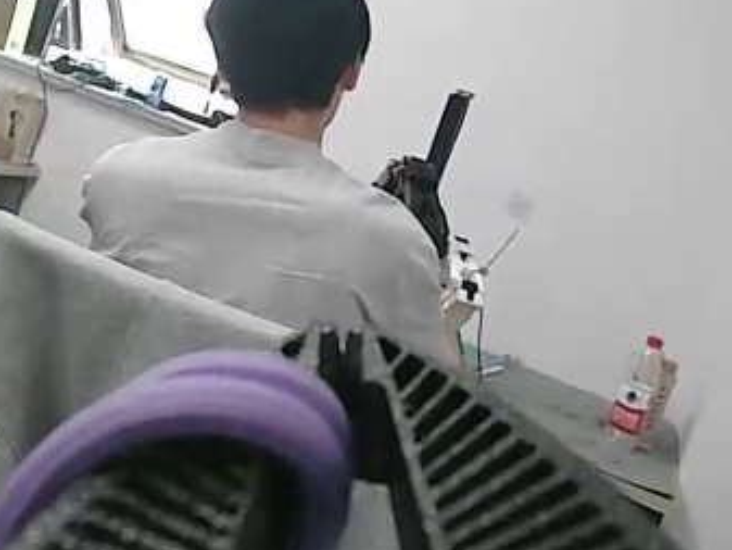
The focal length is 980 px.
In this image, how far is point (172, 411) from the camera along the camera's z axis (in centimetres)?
10.6

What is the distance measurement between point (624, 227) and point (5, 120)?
172.5cm

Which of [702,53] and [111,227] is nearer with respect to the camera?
[111,227]

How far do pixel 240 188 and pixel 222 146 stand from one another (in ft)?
0.267

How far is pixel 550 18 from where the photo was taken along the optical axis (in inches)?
90.90

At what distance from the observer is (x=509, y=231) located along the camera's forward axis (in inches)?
93.14

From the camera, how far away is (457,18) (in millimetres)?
2380

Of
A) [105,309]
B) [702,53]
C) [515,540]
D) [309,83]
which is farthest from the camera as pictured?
[702,53]

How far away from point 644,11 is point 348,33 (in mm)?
1351

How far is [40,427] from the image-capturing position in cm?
77.9

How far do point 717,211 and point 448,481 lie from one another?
2268 millimetres

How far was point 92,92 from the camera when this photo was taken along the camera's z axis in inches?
108.77

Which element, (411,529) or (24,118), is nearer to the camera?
(411,529)

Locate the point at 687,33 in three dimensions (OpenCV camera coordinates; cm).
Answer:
(75.5, -56.5, 221.3)

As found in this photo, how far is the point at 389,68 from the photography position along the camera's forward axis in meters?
2.446

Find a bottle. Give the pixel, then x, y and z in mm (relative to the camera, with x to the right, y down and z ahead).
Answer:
(644, 392), at (570, 241, 2003)

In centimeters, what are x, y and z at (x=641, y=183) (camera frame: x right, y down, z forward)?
(65.2, -21.4, 226.3)

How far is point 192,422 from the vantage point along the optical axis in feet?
0.347
